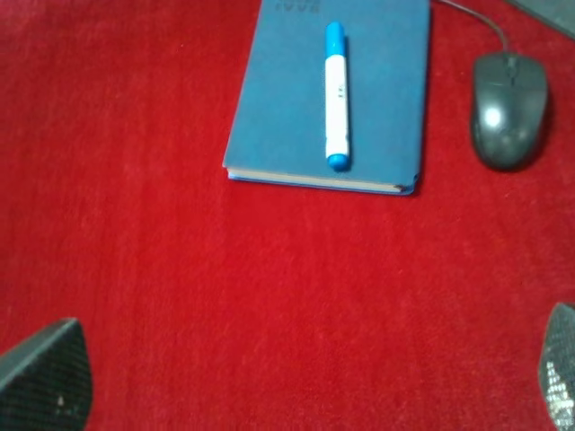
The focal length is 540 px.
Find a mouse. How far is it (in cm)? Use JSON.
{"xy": [509, 108], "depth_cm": 42.2}
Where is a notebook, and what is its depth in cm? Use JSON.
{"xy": [278, 108], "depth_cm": 46.2}
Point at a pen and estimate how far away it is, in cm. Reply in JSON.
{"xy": [334, 94], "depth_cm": 44.6}
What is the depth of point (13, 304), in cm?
42.2
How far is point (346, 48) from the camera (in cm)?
48.5
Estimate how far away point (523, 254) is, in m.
0.401
